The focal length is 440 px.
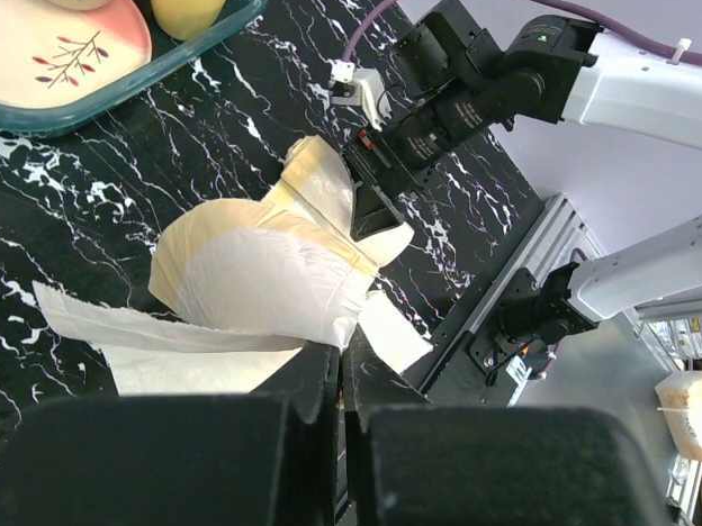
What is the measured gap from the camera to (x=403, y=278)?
0.601m

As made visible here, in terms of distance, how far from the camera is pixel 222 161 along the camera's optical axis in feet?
1.676

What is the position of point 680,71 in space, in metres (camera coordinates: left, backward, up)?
(-0.244, -0.324, 0.142)

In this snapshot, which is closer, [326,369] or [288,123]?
[326,369]

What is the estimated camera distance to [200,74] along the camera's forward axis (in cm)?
52.4

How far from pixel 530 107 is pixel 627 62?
0.244ft

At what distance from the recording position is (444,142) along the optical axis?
0.443 meters

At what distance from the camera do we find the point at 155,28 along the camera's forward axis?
1.652ft

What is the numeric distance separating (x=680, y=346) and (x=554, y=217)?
38.7cm

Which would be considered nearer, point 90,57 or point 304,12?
point 90,57

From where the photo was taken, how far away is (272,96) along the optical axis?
56.7 centimetres

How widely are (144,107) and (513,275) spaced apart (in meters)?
0.570

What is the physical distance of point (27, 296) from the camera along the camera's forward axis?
0.387m

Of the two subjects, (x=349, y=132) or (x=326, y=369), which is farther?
(x=349, y=132)

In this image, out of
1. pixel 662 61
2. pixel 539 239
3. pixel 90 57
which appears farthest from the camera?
pixel 539 239

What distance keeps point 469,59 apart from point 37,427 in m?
0.416

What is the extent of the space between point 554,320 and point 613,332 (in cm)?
34.6

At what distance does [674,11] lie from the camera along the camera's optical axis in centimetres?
57.7

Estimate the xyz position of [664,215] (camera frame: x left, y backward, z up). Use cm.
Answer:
(-53.9, -74.9, 8.2)

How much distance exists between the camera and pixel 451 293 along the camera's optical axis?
63.8 cm

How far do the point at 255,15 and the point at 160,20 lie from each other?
4.32 inches

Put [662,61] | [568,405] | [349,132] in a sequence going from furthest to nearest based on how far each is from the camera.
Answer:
[568,405] → [349,132] → [662,61]

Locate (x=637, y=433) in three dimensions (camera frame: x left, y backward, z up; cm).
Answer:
(-51.1, -77.3, -30.4)
